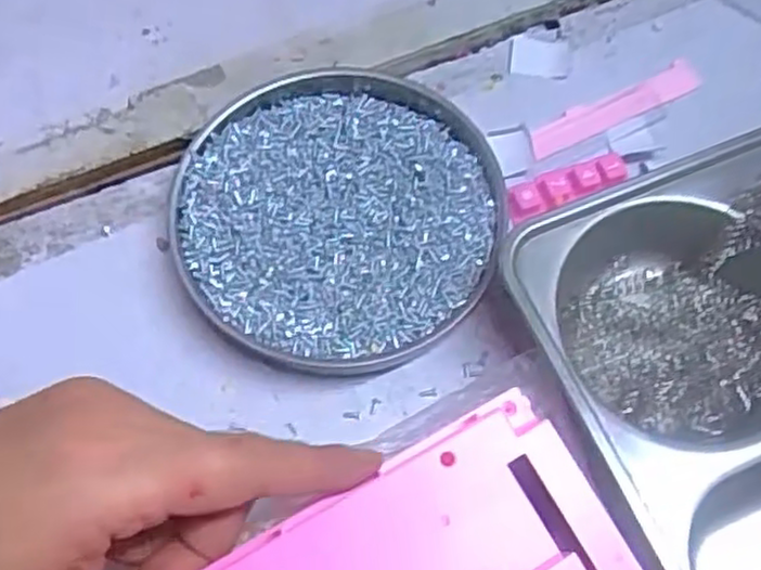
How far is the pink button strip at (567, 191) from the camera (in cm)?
35.0
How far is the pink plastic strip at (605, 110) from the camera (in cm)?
36.7
